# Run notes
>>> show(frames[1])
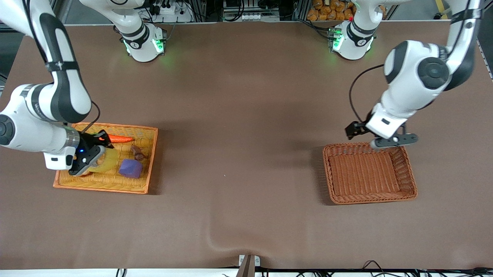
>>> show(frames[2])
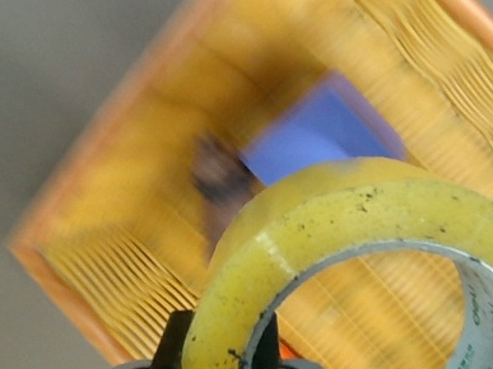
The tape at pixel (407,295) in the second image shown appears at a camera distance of 322 millimetres.
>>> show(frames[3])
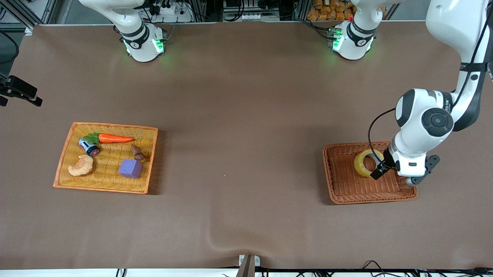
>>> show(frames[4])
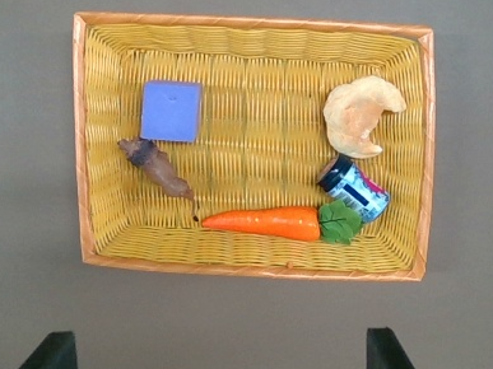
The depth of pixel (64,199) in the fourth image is 623 millimetres.
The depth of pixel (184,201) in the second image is 341 millimetres.
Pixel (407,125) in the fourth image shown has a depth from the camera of 556 millimetres.
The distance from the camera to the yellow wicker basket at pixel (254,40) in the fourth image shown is 543 millimetres.
